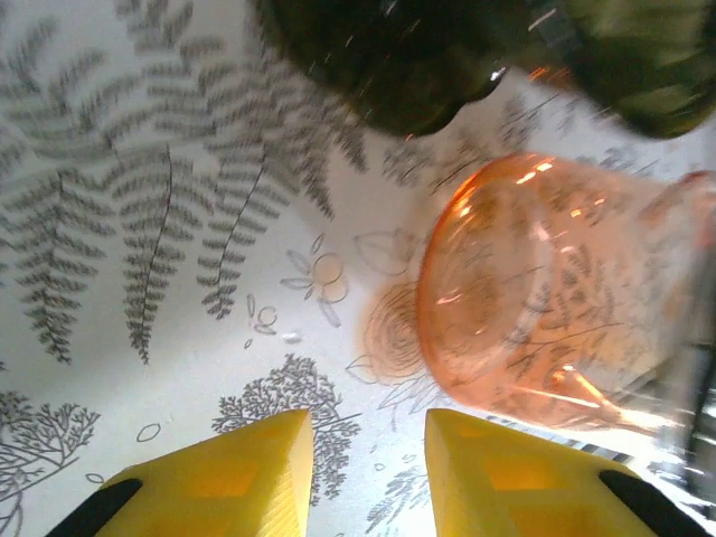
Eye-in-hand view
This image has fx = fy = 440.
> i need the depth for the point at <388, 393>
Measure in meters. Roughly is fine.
About 0.17 m from the camera.
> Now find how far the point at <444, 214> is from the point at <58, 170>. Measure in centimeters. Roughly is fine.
Looks like 12 cm.
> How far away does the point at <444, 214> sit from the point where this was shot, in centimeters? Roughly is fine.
It's 16 cm away.
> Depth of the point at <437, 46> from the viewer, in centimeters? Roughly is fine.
Looks like 14 cm.
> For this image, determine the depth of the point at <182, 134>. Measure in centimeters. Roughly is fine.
Around 11 cm.
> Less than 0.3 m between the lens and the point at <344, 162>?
yes
